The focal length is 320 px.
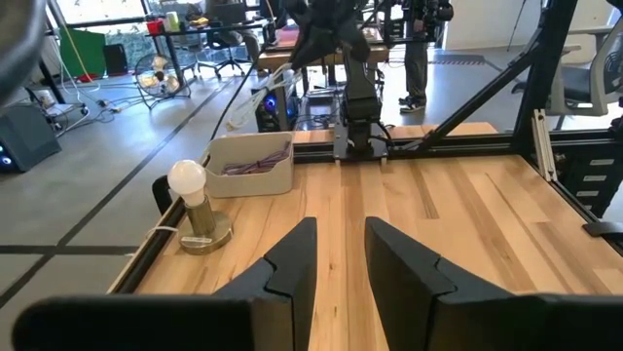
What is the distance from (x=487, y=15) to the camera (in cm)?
451.2

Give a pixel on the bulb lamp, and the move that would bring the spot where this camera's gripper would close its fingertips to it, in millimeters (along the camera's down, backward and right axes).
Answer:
(191,200), offset (16, -401, -209)

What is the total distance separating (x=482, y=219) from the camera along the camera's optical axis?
54.3 cm

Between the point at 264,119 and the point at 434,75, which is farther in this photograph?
the point at 434,75

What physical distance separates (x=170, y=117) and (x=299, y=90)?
5.323 feet

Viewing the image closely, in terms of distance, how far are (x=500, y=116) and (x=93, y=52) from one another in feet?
17.46

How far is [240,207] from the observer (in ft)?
2.08

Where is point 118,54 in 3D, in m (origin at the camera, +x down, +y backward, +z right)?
(-1.827, -4.593, -2.873)

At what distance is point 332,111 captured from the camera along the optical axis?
268.3 cm

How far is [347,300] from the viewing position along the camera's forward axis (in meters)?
0.43

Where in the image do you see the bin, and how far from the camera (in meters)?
[250, 161], 0.762 meters

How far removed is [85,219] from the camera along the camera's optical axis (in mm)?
2122

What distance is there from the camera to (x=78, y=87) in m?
4.57

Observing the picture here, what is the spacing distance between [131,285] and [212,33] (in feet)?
12.71

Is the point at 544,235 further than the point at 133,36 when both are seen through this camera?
No

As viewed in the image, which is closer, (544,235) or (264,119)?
(544,235)

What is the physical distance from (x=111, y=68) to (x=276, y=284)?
5819 mm

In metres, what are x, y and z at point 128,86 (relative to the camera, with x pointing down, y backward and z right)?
(-1.368, -4.647, -2.757)

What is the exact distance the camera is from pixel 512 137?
2.300 feet
